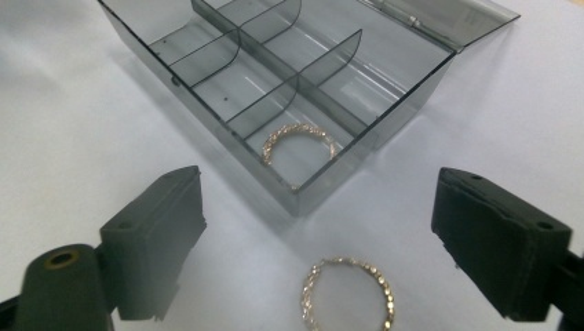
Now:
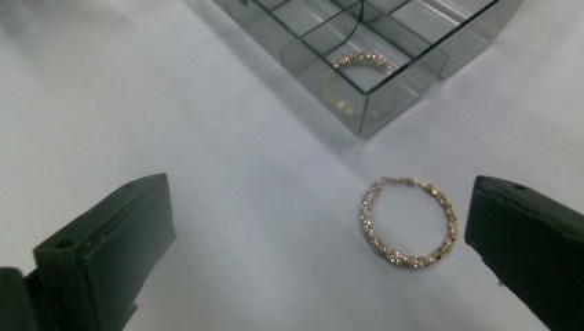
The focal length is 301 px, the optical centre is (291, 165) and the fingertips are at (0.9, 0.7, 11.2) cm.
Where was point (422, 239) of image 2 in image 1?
[362, 323]
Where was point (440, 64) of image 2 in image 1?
[370, 143]
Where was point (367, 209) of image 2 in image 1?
[307, 295]
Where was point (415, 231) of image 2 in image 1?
[355, 314]
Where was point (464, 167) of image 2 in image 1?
[400, 240]
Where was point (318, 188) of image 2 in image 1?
[259, 273]
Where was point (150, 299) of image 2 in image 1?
out of view
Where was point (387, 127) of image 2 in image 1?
[326, 202]
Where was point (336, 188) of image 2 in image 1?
[277, 272]
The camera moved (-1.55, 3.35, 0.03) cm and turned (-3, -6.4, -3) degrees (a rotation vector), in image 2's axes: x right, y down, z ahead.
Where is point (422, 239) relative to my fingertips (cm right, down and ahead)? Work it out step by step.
Match in image 1: (362, 323)
Lens distortion: small
With the camera's turn undone = (362, 323) rotated by (3, 6.4, 3) degrees = (388, 312)
Parallax in y = 312 − 239 = 73 px
Pixels from centre = 312 − 165 = 147 px
Depth = (focal length × move down − pixels from centre × move ahead) ÷ parallax = (301 × 3.35 − 147 × 0.03) ÷ 73 = (1008.35 − 4.41) ÷ 73 = 1003.94 ÷ 73 = 13.8 cm
Right of the camera = (x − centre x) × depth ÷ focal length = (422 − 291) × 13.8 ÷ 301 = 6.0 cm
Down from the camera = (y − centre y) × depth ÷ focal length = (239 − 165) × 13.8 ÷ 301 = 3.4 cm
Offset = (right, down, depth) − fingertips = (6.0, 3.4, 13.8) − (0.9, 0.7, 11.2) = (5.1, 2.7, 2.6) cm
Between the fingers? no
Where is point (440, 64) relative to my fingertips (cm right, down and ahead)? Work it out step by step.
Match in image 1: (370, 143)
Lens distortion: small
With the camera's turn undone = (370, 143) rotated by (3, 6.4, 3) degrees = (409, 131)
Parallax in y = 131 − 64 = 67 px
Pixels from centre = 131 − 165 = -34 px
Depth = (focal length × move down − pixels from centre × move ahead) ÷ parallax = (301 × 3.35 − (-34) × 0.03) ÷ 67 = (1008.35 − (-1.02)) ÷ 67 = 1009.37 ÷ 67 = 15.1 cm
Right of the camera = (x − centre x) × depth ÷ focal length = (440 − 291) × 15.1 ÷ 301 = 7.5 cm
Down from the camera = (y − centre y) × depth ÷ focal length = (64 − 165) × 15.1 ÷ 301 = -5.1 cm
Offset = (right, down, depth) − fingertips = (7.5, -5.1, 15.1) − (0.9, 0.7, 11.2) = (6.6, -5.8, 3.9) cm
Between the fingers? no
